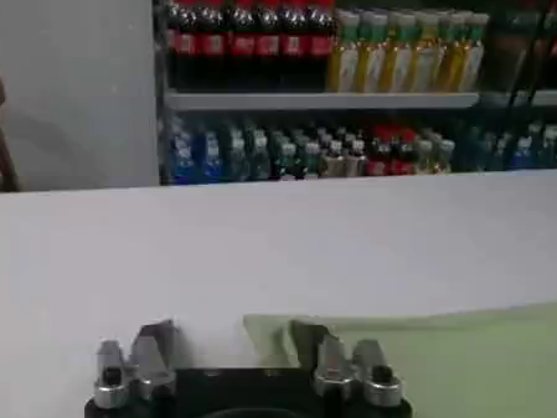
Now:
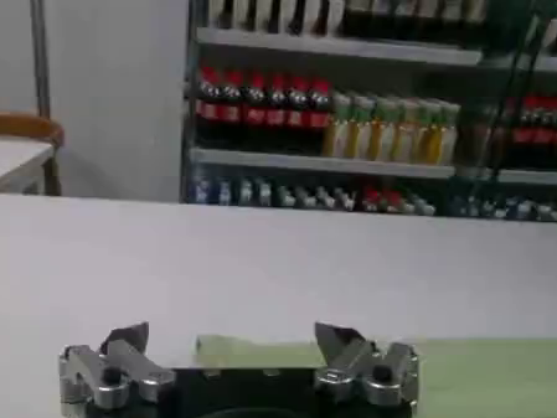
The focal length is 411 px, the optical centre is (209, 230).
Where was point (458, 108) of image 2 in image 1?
[485, 18]
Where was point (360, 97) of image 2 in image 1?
[368, 12]
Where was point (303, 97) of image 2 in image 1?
[301, 16]
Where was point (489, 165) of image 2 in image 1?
[521, 87]
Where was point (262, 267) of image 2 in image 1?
[360, 312]
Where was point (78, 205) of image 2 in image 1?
[15, 205]
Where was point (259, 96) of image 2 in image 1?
[247, 19]
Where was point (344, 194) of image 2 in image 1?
[350, 134]
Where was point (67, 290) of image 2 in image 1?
out of view
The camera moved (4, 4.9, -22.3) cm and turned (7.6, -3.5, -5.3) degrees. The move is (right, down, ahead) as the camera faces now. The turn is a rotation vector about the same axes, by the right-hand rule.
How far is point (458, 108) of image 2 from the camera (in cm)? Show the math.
Match in image 1: (485, 18)
Lens distortion: small
Corrected for the turn = (485, 18) rotated by (-7.6, 3.5, 5.3) degrees = (523, 102)
Shift in x = 523 - 458 = 65 px
Pixels from centre = 523 - 209 = 314 px
Depth = (focal length * move right - pixels from centre * move ahead) / shift = (411 * 4 - 314 * (-22.3)) / 65 = (1644 - (-7002.2)) / 65 = 8646.2 / 65 = 133.0 cm
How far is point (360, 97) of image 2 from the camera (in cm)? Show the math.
Match in image 1: (368, 12)
Lens distortion: small
Corrected for the turn = (368, 12) rotated by (-7.6, 3.5, 5.3) degrees = (404, 89)
Shift in x = 404 - 360 = 44 px
Pixels from centre = 404 - 209 = 195 px
Depth = (focal length * move right - pixels from centre * move ahead) / shift = (411 * 4 - 195 * (-22.3)) / 44 = (1644 - (-4348.5)) / 44 = 5992.5 / 44 = 136.2 cm
